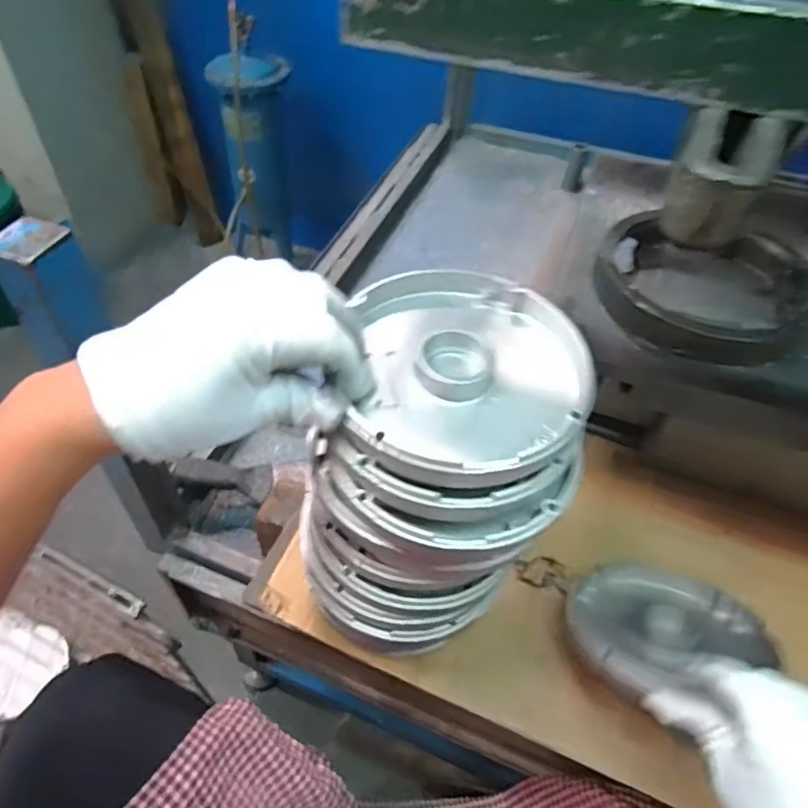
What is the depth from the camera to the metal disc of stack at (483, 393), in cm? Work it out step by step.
Edge pixels: (347, 413), (591, 411)
True size across the line of sight ~ 13.2 cm
Size in the image = sqrt((591 - 347)**2 + (413 - 411)**2) = 244 px
Focal length ~ 600 px
Distance from the camera = focal length * true size / size in the image = 600 * 13.2 / 244 = 32.5 cm
